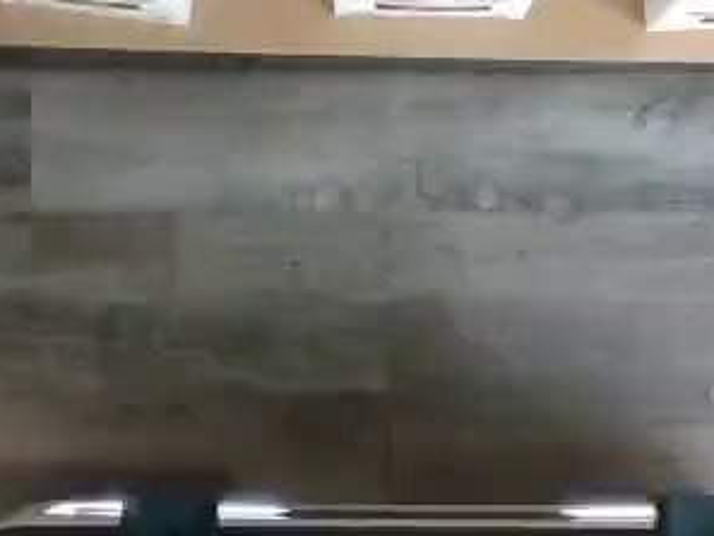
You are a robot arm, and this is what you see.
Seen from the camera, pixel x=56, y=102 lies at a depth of 990 millimetres.
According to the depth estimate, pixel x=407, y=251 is 985 millimetres from the camera.
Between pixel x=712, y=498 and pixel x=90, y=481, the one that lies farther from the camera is pixel x=90, y=481.
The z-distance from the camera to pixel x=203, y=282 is 984 millimetres.
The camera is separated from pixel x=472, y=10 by 891 millimetres.
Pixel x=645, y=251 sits 985 millimetres from the camera.
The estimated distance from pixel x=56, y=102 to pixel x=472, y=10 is 296 millimetres.
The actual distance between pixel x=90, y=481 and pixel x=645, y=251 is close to 408 millimetres.
